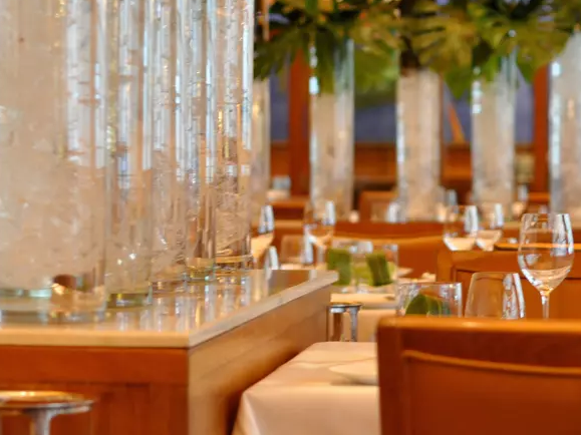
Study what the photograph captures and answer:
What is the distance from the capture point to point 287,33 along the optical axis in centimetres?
550

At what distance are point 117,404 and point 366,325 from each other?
143 centimetres

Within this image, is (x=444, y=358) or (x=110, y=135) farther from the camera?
(x=110, y=135)

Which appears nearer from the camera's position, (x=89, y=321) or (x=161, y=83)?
(x=89, y=321)

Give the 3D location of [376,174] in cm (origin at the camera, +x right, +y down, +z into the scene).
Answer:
(64, -32, 1050)

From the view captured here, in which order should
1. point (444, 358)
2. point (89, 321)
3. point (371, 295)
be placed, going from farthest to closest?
point (371, 295) → point (89, 321) → point (444, 358)

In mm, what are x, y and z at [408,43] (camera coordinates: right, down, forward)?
(452, -665, 5395)

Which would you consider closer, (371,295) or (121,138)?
(121,138)

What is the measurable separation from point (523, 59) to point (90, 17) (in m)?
3.69

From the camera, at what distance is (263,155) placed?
19.9ft

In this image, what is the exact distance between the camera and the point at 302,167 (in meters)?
8.19

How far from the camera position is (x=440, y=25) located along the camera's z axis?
5.18 meters

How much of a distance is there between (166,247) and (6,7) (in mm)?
504

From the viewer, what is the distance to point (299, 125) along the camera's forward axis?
8.21 m

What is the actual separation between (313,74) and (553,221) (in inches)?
135

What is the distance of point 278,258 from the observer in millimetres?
4045

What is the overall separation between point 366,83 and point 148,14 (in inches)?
166

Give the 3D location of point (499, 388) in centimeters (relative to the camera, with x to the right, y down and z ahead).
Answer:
(20, 16, 135)

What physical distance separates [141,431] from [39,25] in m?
0.49

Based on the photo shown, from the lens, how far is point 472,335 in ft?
4.46

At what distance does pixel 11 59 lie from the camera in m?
1.68

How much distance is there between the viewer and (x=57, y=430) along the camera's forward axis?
61.8 inches

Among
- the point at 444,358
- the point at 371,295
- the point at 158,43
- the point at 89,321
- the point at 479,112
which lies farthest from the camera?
the point at 479,112
